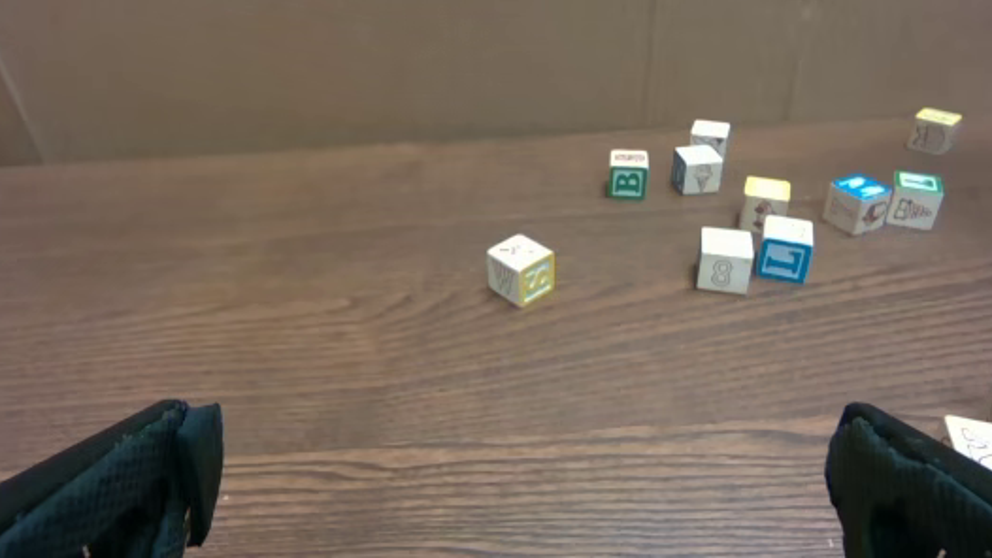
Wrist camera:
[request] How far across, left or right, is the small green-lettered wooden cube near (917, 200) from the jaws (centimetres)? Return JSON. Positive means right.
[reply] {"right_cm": 29.4}
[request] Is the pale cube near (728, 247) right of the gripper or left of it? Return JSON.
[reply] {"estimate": "right"}
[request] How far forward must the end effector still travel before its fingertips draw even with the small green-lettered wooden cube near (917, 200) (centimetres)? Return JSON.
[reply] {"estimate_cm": 32.3}
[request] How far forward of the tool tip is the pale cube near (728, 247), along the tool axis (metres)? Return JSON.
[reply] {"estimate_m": 0.261}
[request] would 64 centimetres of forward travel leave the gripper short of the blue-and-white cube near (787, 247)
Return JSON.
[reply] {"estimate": false}
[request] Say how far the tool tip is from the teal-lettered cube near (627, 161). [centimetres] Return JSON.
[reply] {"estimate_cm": 41.3}
